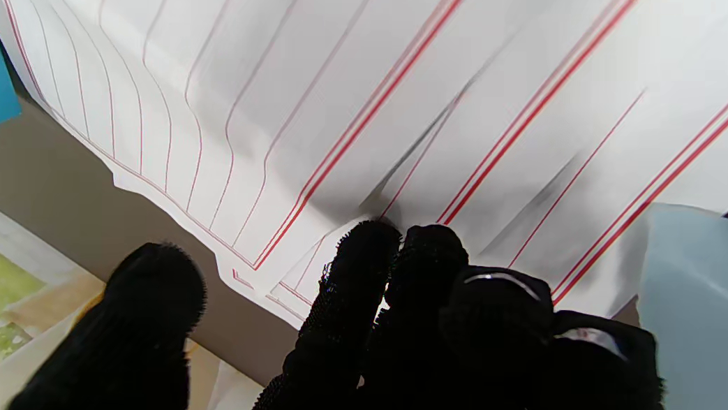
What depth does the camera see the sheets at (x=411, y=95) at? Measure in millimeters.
Close to 113 millimeters.

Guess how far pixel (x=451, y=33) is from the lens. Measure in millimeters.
99 millimeters, roughly.

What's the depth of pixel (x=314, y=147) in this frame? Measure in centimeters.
Close to 13.1 centimeters.

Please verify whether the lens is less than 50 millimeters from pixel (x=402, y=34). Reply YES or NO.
NO

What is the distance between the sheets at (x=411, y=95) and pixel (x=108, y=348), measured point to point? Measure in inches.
Approximately 3.7 inches.

